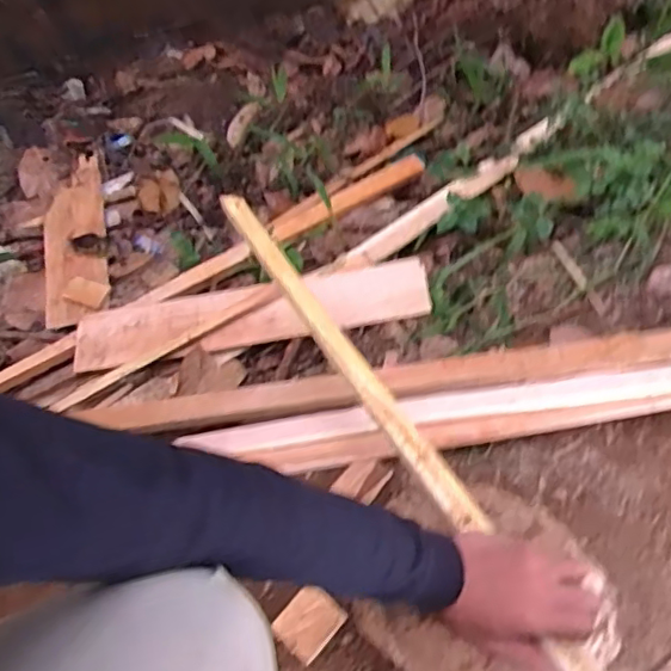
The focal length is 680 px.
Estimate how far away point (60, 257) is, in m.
1.188
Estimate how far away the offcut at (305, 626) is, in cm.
72.5
